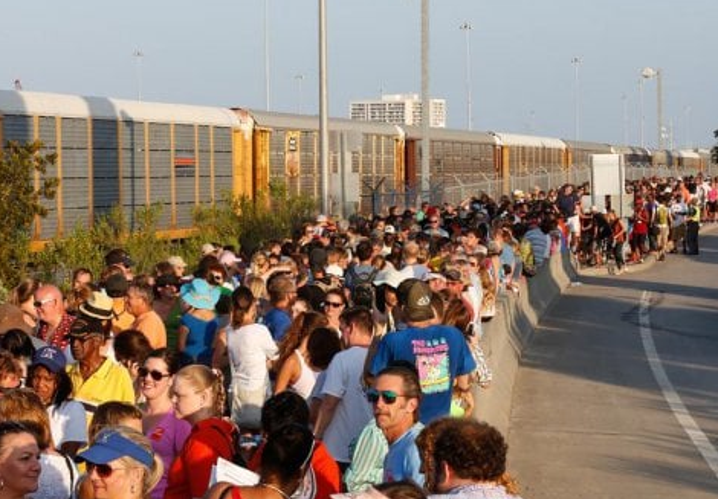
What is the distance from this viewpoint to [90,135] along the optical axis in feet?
100

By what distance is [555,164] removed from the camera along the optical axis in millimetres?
75386

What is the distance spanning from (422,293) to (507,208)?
78.4ft

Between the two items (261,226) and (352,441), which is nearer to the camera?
(352,441)

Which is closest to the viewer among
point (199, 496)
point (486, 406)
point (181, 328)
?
point (199, 496)

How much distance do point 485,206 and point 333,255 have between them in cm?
1965

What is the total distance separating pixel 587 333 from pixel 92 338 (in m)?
17.3

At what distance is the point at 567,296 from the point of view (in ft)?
107

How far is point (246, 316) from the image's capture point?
36.9 ft

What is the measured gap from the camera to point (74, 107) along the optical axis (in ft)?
98.0

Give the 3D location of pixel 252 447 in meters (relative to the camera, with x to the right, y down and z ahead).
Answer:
(-0.50, 0.94, 8.65)

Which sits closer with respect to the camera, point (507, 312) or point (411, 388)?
point (411, 388)

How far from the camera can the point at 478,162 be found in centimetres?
5975

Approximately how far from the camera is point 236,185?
37.7 m

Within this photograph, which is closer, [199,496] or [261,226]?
[199,496]

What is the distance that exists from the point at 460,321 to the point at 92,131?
1959 cm

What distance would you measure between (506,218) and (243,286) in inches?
656

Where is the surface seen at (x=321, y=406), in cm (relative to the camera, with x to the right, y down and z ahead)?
(-21, 88, 1022)

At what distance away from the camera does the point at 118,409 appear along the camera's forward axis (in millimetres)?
7768

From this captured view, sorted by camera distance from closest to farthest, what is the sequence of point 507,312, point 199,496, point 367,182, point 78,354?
point 199,496
point 78,354
point 507,312
point 367,182

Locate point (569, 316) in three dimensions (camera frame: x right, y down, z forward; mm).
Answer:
(3338, 1068, 29030)

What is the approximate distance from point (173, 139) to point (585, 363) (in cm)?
1355

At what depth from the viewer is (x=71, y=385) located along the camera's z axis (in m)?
9.12
